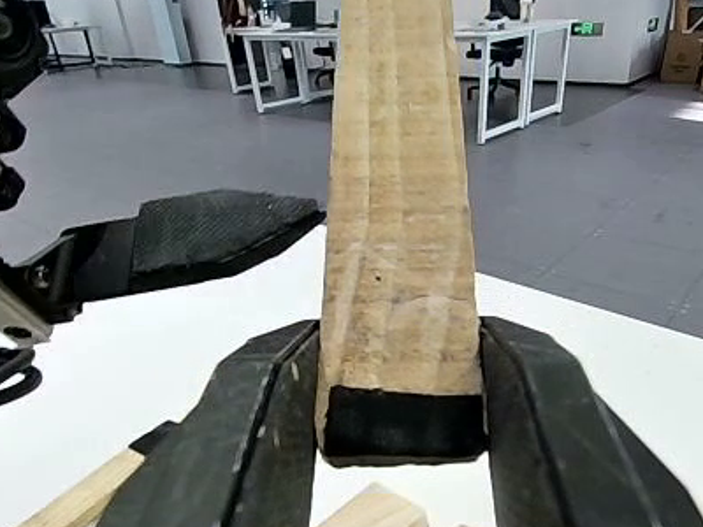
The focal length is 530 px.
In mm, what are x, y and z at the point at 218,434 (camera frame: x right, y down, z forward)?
(-16, 21, 65)

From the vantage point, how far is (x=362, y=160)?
0.392 feet

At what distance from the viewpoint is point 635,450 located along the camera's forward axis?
0.057 metres

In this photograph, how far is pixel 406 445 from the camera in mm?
87

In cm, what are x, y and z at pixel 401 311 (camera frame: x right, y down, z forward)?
(0.9, 0.9, 9.9)

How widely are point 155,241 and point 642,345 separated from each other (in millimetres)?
399

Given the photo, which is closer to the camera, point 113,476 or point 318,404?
point 318,404

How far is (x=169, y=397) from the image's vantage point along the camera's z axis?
1.396 feet

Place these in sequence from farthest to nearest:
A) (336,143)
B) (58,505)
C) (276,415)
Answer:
1. (58,505)
2. (336,143)
3. (276,415)

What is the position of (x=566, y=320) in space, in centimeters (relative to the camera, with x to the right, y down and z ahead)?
(19.1, 5.0, 45.4)

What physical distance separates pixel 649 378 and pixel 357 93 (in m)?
0.354

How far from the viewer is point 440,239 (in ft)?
0.349

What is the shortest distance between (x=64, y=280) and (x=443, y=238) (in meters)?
0.106

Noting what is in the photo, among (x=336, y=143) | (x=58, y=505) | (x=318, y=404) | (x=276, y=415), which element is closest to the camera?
(x=276, y=415)

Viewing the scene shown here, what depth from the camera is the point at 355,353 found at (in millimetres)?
96

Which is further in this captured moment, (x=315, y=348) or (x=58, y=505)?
(x=58, y=505)

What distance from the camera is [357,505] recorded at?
0.959 ft

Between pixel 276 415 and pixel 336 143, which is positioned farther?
pixel 336 143

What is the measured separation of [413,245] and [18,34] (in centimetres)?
13.2

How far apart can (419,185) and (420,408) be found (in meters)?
0.048

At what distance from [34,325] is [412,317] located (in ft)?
0.359

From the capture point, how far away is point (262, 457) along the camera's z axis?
0.209ft

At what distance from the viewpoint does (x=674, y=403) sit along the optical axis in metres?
0.350
